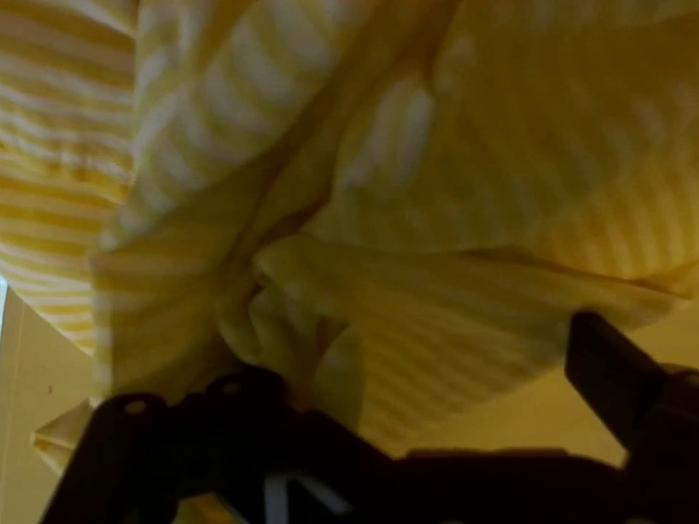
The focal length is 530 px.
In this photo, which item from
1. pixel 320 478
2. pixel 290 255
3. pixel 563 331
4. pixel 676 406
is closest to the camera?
pixel 320 478

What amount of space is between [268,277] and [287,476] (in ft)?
0.165

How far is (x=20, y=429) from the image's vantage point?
7.88 inches

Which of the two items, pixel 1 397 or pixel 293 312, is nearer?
pixel 293 312

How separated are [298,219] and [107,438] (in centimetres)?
6.2

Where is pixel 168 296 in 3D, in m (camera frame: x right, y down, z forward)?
(-0.041, 0.008, 0.120)

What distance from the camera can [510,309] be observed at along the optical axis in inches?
5.64

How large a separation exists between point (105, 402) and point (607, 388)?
0.121m

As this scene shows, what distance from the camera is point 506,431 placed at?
8.10 inches

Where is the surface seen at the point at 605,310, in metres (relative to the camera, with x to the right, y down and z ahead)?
(0.073, 0.014, 0.155)

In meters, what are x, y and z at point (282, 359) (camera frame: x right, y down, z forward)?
(-0.017, 0.024, 0.132)

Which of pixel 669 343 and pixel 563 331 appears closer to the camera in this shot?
pixel 563 331

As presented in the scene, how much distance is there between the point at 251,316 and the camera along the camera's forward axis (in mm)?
132

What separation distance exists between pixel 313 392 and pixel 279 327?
20 mm

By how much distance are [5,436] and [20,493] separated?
0.077 ft

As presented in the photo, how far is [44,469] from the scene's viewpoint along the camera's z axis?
192 mm

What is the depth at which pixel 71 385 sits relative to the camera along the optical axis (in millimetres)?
204

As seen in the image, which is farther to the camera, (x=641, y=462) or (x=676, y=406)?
(x=676, y=406)

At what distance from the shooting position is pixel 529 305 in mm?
144

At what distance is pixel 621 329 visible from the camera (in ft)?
0.536

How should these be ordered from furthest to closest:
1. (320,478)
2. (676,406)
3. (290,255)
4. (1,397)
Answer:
(1,397) → (290,255) → (676,406) → (320,478)

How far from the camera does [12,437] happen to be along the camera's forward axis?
0.200 m

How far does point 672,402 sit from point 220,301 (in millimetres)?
99
